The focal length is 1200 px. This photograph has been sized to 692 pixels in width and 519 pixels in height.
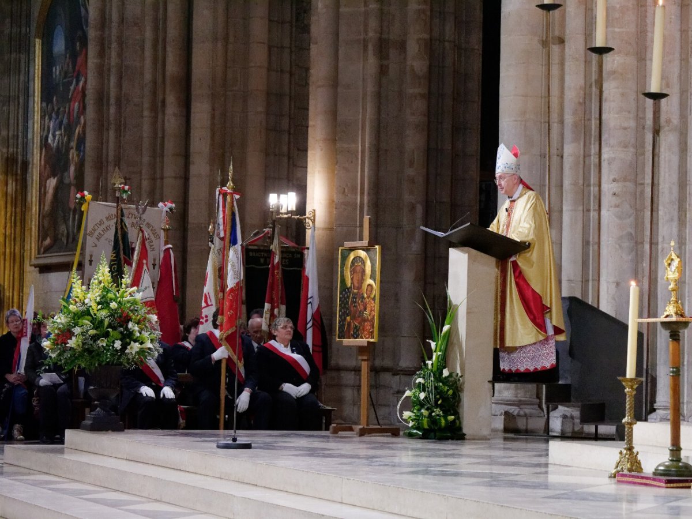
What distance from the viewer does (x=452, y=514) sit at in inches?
226

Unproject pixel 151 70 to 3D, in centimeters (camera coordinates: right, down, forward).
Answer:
(-321, -312, 1988)

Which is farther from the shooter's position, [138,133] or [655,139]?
[138,133]

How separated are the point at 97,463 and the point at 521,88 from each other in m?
5.36

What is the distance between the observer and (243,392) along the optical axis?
11656mm

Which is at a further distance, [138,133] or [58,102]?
[58,102]

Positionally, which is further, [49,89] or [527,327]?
[49,89]

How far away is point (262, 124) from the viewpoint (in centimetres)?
1894

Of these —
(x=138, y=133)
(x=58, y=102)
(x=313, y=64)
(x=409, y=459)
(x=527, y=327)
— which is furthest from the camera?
(x=58, y=102)

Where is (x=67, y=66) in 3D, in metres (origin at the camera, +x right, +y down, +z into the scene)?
(-5.57, -3.86, 24.06)

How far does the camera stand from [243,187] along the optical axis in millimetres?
18547

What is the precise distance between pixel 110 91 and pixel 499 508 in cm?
1646

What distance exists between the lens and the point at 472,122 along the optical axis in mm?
17578

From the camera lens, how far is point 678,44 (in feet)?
33.4

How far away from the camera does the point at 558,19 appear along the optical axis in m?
11.5

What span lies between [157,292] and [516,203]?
18.5 ft

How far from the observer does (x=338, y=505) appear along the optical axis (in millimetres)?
6543

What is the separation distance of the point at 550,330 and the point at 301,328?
18.3ft

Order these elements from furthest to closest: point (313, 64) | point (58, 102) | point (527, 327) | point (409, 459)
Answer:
point (58, 102) > point (313, 64) > point (527, 327) > point (409, 459)

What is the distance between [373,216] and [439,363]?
6.87m

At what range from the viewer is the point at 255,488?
24.1ft

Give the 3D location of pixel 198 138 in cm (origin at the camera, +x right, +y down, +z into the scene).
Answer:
(-232, -191, 1895)

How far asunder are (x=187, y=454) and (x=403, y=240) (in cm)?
838
